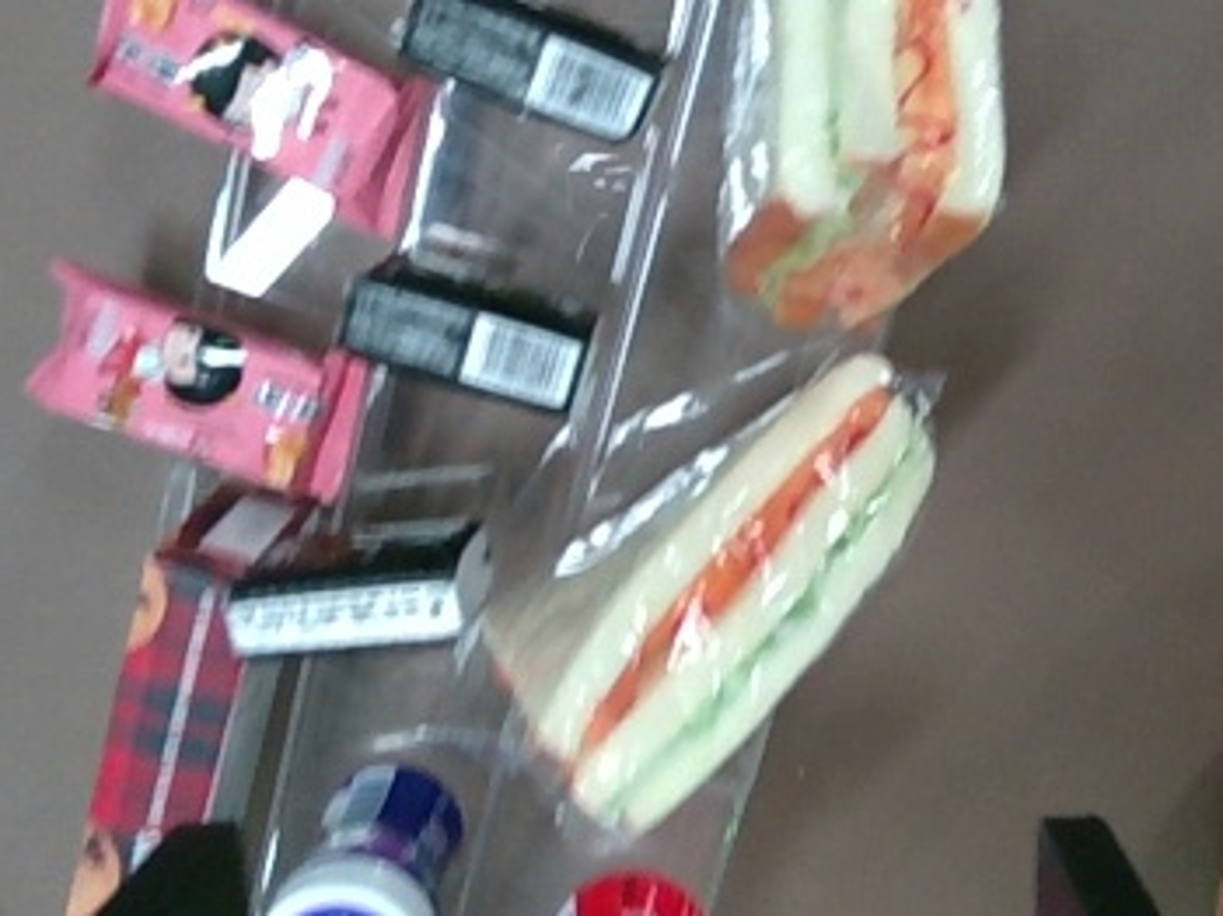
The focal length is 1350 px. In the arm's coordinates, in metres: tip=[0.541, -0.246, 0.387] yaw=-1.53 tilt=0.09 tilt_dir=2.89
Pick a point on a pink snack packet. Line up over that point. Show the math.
Pink snack packet: pixel (200, 386)
Going straight down, the gripper lands at: (744, 286)
Offset right in the image ≈ -0.195 m
Offset up in the image ≈ -0.021 m
Image right, in the arm's axes = (cos(yaw), sin(yaw)) = (cos(-1.53), sin(-1.53)) = (0.041, -0.999)
Image up, in the arm's axes = (-sin(yaw), cos(yaw)) = (0.999, 0.041)
Move = offset right · image right + offset up · image up = -0.195 · (0.041, -0.999) + (-0.021) · (0.999, 0.041) = (-0.029, 0.194) m
New position = tip + move = (0.541, -0.246) + (-0.029, 0.194) = (0.512, -0.052) m
Distance to move = √((-0.029)² + 0.194²) = 0.196 m
Lined up to begin with (within 0.02 m)? 0.196 ≥ 0.02, so no
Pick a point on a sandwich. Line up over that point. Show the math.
Sandwich: pixel (658, 655)
Going straight down, the gripper lands at: (744, 286)
Offset right in the image ≈ -0.016 m
Offset up in the image ≈ -0.052 m
Image right, in the arm's axes = (cos(yaw), sin(yaw)) = (cos(-1.53), sin(-1.53)) = (0.041, -0.999)
Image up, in the arm's axes = (-sin(yaw), cos(yaw)) = (0.999, 0.041)
Move = offset right · image right + offset up · image up = -0.016 · (0.041, -0.999) + (-0.052) · (0.999, 0.041) = (-0.053, 0.014) m
New position = tip + move = (0.541, -0.246) + (-0.053, 0.014) = (0.488, -0.232) m
Distance to move = √((-0.053)² + 0.014²) = 0.055 m
Lined up to begin with (within 0.02 m)? 0.055 ≥ 0.02, so no
